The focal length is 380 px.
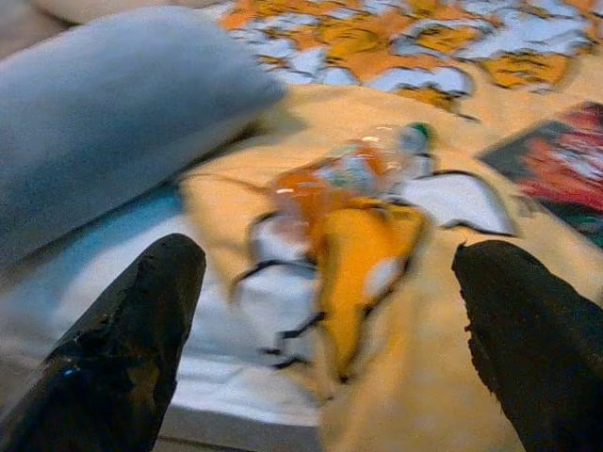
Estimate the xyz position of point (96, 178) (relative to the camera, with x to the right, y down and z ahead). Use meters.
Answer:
(-0.202, -0.043, 0.371)

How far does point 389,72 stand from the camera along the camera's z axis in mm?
552

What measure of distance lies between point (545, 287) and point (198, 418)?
1.261 ft

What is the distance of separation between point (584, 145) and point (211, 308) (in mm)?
366

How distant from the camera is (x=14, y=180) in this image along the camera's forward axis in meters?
0.342

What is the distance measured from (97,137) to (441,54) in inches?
19.56

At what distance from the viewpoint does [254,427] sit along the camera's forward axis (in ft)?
1.155

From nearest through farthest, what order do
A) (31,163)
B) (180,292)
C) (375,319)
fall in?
(180,292), (375,319), (31,163)

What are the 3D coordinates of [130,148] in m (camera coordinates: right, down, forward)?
(-0.168, -0.072, 0.369)

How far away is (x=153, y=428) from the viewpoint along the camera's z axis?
0.068m

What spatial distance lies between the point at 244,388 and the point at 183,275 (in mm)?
308

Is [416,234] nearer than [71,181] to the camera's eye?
Yes

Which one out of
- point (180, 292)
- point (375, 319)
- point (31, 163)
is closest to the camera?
point (180, 292)

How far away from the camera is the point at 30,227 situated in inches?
14.47

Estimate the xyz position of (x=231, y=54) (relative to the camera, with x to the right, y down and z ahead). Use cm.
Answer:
(-7.3, -17.1, 38.5)

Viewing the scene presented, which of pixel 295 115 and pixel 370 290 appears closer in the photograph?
pixel 370 290

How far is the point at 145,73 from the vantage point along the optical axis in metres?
0.360

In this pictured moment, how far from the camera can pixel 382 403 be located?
244 millimetres

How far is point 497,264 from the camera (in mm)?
84

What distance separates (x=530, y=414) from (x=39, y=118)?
0.412 meters

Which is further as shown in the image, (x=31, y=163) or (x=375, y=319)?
(x=31, y=163)

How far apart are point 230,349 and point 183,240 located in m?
0.287

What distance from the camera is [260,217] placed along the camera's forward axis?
1.082 ft
